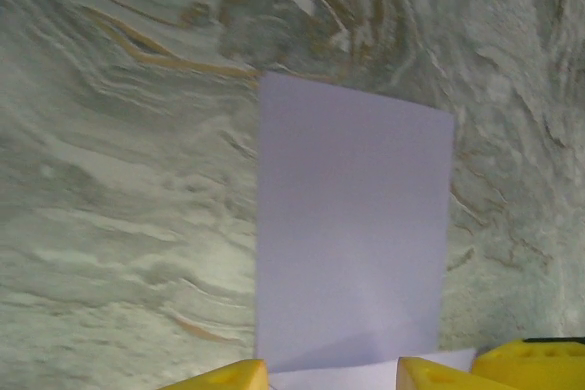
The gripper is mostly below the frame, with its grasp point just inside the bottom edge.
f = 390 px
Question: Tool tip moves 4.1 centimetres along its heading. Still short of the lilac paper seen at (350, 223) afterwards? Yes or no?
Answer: yes

